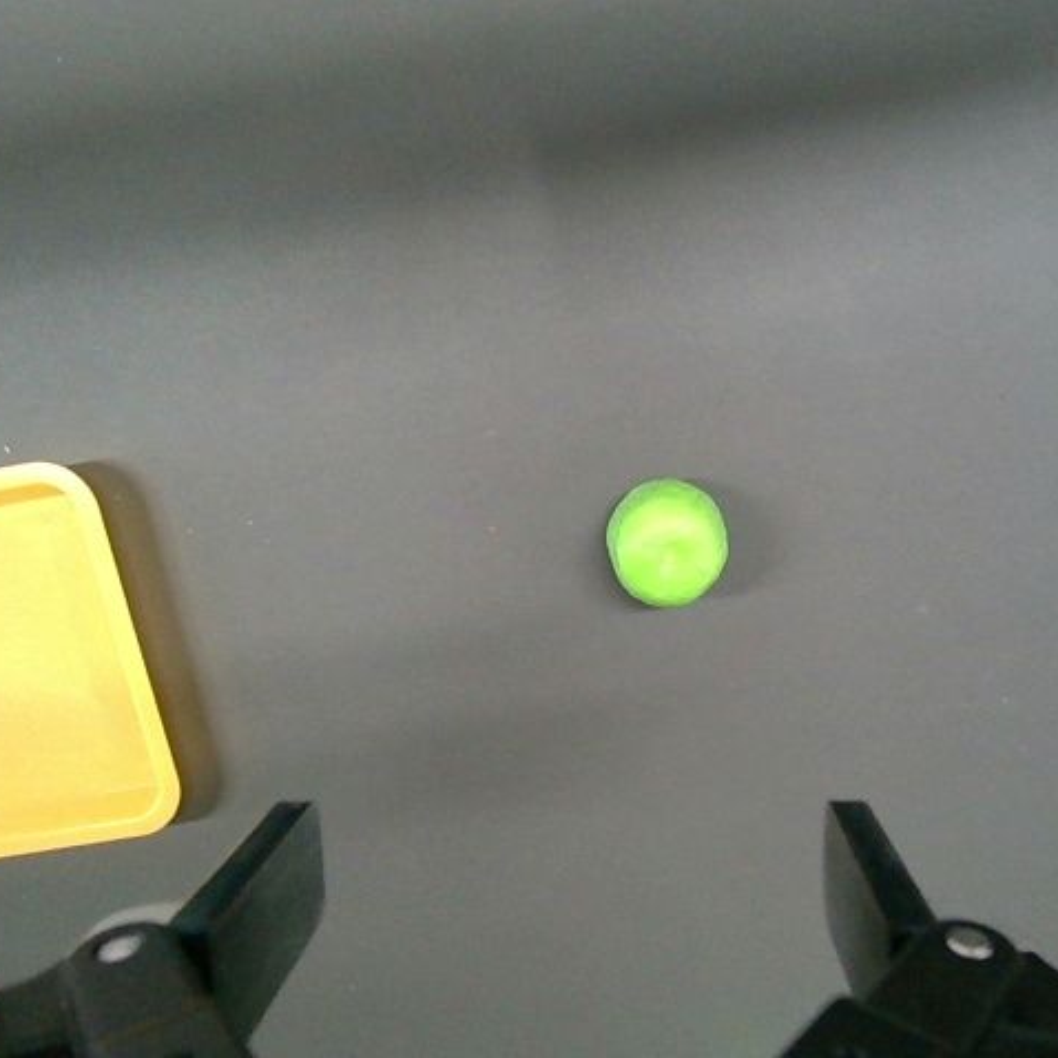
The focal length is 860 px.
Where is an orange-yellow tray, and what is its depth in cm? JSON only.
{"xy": [118, 660], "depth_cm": 60.1}
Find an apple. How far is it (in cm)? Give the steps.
Position in the image: (667, 545)
Opposite edges: (648, 484), (688, 603)
Apparent size = √((688 − 648)² + (603 − 484)²) = 126 px
Actual size ≈ 7.8 cm
Depth = focal length × actual size ÷ apparent size = 860 × 7.8 ÷ 126 = 53.2 cm
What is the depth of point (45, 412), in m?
0.575
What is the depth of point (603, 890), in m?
0.622
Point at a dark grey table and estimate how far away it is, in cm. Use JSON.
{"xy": [959, 308], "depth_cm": 54.1}
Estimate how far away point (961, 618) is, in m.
0.576
